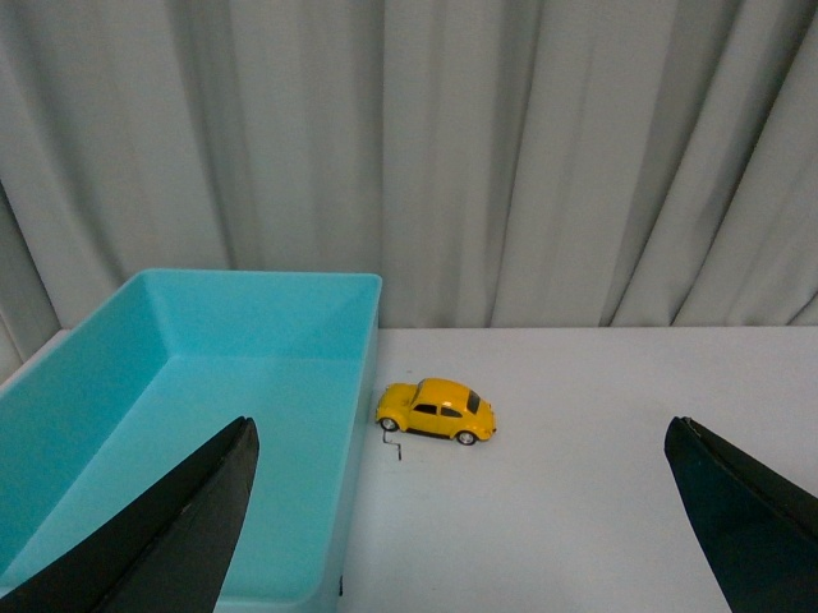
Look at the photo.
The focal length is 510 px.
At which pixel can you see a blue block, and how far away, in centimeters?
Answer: I can't spot any blue block.
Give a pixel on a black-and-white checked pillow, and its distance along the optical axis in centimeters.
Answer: I can't see the black-and-white checked pillow here.
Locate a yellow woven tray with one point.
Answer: I can't see the yellow woven tray here.
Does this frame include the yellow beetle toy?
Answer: yes
